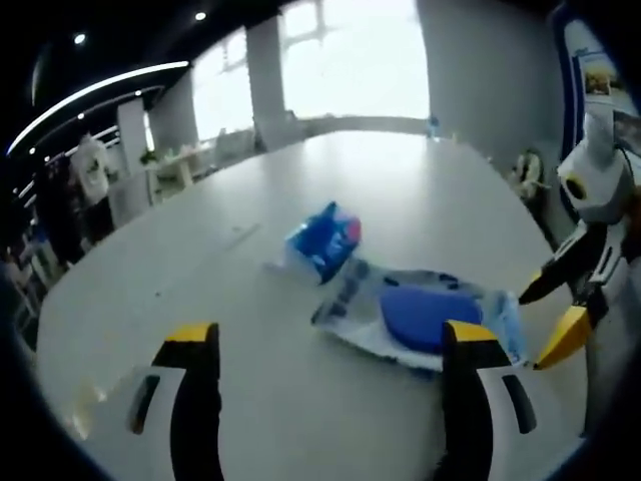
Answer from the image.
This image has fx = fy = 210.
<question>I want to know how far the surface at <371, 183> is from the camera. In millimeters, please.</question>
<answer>Its depth is about 527 millimetres.</answer>
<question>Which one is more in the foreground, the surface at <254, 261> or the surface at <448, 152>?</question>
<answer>Should be the surface at <254, 261>.</answer>
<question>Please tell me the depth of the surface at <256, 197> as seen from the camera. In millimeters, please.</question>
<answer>That's 515 millimetres.</answer>
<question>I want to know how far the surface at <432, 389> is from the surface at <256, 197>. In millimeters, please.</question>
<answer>Roughly 522 millimetres.</answer>
